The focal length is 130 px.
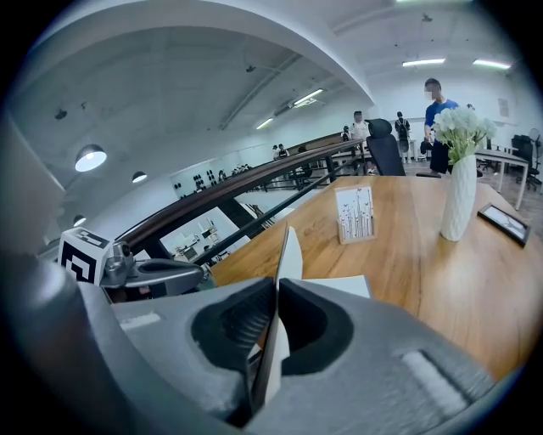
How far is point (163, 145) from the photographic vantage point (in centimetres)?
348.2

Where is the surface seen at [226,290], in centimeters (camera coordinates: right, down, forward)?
(-3.0, 4.9, 7.1)

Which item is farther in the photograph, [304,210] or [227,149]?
[227,149]

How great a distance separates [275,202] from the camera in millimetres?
3644

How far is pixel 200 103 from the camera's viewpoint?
275.0 centimetres

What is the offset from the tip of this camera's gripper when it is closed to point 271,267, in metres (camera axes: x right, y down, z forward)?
(-0.001, 0.086, 0.214)

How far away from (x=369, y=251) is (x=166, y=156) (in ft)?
19.387

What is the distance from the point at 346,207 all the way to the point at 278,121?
6534 millimetres

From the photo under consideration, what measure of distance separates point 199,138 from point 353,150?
5.379 meters

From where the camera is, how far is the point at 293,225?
1.561ft

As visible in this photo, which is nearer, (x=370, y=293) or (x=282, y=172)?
(x=370, y=293)

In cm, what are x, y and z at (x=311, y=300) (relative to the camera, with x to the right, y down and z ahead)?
(2.3, 5.2, 6.7)

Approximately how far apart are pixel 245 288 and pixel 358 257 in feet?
0.933

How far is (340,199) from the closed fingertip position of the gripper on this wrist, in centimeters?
27.1

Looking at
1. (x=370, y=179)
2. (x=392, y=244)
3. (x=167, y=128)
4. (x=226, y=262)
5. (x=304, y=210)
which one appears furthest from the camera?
(x=167, y=128)

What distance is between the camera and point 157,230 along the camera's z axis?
1.126 ft

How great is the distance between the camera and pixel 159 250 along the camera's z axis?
1.202 feet

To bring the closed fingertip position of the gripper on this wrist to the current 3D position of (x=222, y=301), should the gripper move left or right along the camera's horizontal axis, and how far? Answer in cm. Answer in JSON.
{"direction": "left", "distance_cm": 2.1}

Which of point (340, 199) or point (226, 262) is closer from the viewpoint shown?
point (340, 199)

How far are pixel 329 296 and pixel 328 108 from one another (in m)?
6.170

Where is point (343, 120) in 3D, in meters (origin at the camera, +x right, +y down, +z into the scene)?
(2.636, -3.572, 3.912)

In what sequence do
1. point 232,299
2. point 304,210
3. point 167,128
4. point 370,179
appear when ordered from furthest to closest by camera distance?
point 167,128 → point 370,179 → point 304,210 → point 232,299

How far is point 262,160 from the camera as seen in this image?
17.959ft

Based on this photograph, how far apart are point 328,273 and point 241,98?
5112 millimetres

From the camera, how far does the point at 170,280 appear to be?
120mm

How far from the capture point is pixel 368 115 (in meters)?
3.210

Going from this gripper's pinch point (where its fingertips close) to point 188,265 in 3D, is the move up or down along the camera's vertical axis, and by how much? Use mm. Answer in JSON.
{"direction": "down", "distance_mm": 24}
